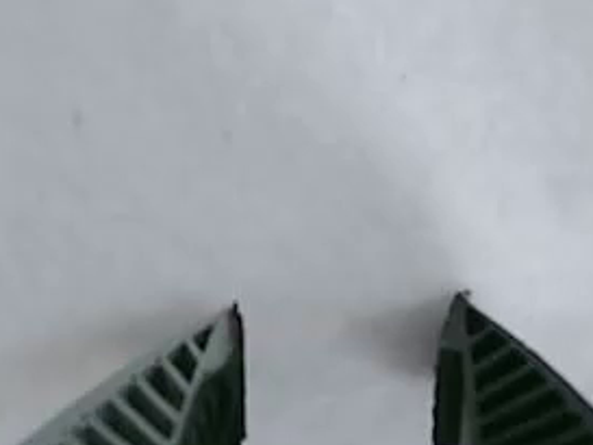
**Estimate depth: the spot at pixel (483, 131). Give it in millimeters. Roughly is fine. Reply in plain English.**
Approximately 120 mm.

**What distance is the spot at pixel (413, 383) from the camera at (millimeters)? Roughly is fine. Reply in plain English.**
128 mm or so.

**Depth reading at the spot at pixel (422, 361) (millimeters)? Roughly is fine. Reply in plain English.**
127 mm.

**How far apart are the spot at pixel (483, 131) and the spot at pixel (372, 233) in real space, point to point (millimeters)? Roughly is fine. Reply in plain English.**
The distance is about 19 mm.

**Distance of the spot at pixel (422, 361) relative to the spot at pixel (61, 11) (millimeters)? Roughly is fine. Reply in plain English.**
I get 63 mm.

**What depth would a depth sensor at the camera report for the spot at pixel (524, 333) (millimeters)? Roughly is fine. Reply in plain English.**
The camera is 126 mm from the spot at pixel (524, 333).

